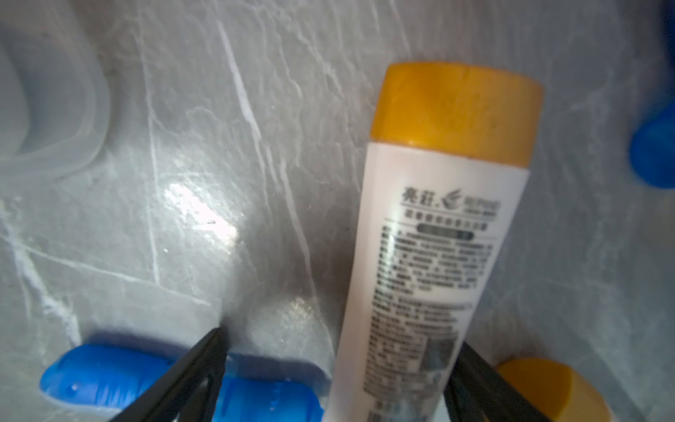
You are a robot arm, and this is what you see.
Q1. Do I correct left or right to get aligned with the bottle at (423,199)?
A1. Should be right.

